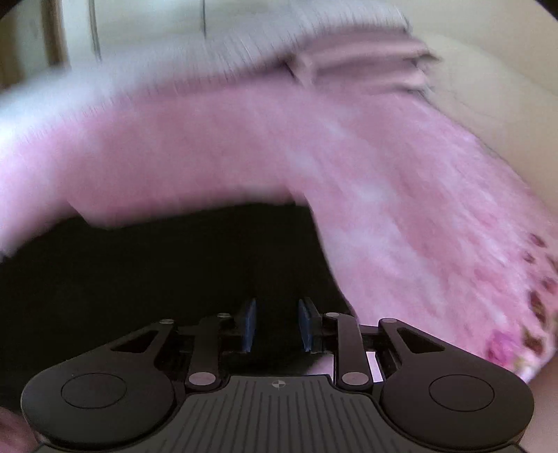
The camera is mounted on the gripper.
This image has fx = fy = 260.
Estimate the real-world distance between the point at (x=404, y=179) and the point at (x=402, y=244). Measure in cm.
approximately 14.4cm
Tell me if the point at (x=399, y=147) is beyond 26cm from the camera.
yes
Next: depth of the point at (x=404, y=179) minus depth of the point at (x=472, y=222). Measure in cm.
approximately 5.8cm
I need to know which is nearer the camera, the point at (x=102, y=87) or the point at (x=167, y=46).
the point at (x=102, y=87)
